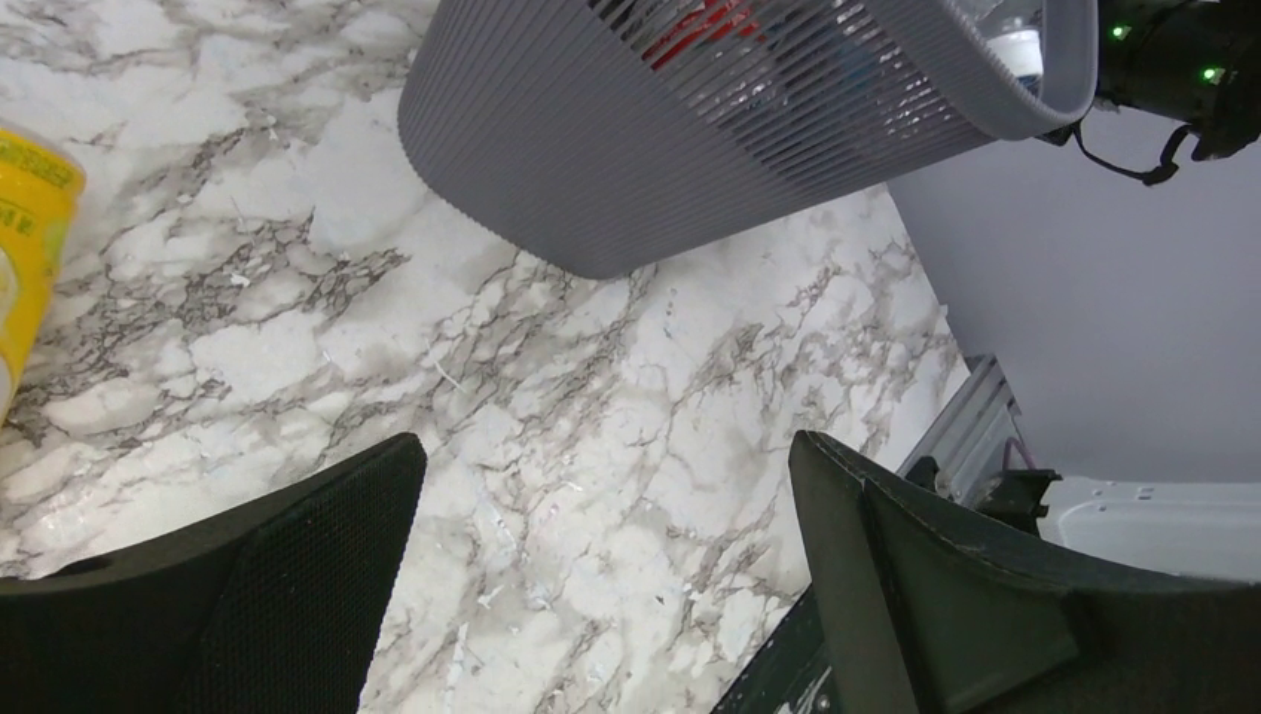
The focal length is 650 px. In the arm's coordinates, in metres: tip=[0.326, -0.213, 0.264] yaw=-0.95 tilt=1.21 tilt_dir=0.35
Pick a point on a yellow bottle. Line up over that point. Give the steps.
Yellow bottle: at (40, 174)
Where the gripper would land: (351, 493)
Gap right in the image ≈ -0.139 m
Gap up in the image ≈ 0.114 m
Image right, in the arm's axes = (cos(yaw), sin(yaw)) = (cos(-0.95), sin(-0.95)) = (0.582, -0.813)
Image up, in the arm's axes = (-sin(yaw), cos(yaw)) = (0.813, 0.582)
Move = gap right × image right + gap up × image up = -0.139 × (0.582, -0.813) + 0.114 × (0.813, 0.582) = (0.012, 0.179) m
Goal = tip + move = (0.326, -0.213) + (0.012, 0.179) = (0.338, -0.034) m
Distance to move = √(0.012² + 0.179²) = 0.179 m
Lined up already (within 0.02 m)? 0.179 ≥ 0.02, so no
